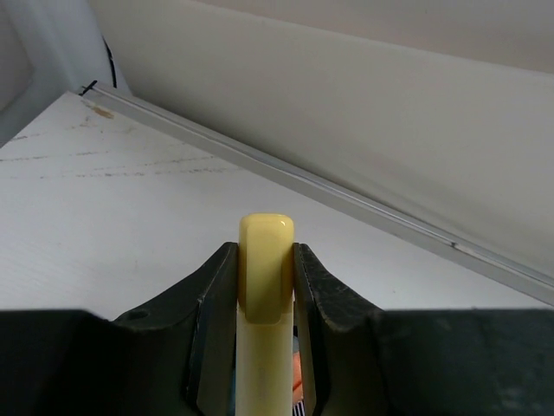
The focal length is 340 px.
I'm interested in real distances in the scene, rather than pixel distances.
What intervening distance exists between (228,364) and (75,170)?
35.9 cm

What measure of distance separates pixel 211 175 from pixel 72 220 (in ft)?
0.513

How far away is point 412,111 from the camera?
32.9 cm

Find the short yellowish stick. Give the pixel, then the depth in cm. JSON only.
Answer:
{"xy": [265, 295], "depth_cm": 13.2}

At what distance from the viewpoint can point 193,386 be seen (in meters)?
0.068

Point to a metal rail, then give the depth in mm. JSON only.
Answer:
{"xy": [346, 204], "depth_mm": 436}

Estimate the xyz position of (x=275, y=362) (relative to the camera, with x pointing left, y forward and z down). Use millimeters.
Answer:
(1, 134, 59)

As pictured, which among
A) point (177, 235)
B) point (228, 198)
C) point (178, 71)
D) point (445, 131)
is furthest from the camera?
point (178, 71)

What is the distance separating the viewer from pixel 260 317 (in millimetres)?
132

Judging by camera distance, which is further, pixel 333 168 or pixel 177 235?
pixel 333 168

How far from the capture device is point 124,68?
0.474 metres

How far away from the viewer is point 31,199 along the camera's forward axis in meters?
0.353

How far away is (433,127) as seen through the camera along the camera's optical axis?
0.334m

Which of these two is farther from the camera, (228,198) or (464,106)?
(228,198)

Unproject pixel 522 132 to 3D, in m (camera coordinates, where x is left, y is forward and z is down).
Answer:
(-0.217, 0.300, -0.072)

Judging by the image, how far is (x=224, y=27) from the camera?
345 mm

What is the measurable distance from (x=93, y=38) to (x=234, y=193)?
0.404 metres

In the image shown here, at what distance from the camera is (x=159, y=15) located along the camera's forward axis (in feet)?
1.215

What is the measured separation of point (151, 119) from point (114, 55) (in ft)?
0.376
